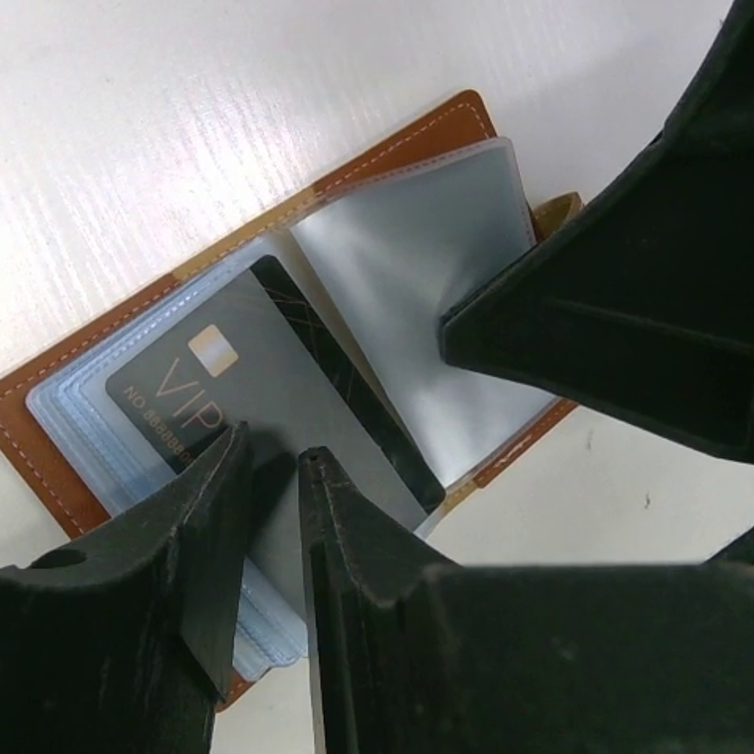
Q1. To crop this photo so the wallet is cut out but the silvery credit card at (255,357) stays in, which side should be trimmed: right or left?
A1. right

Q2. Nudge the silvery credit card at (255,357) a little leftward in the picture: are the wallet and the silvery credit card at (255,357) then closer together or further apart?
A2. further apart

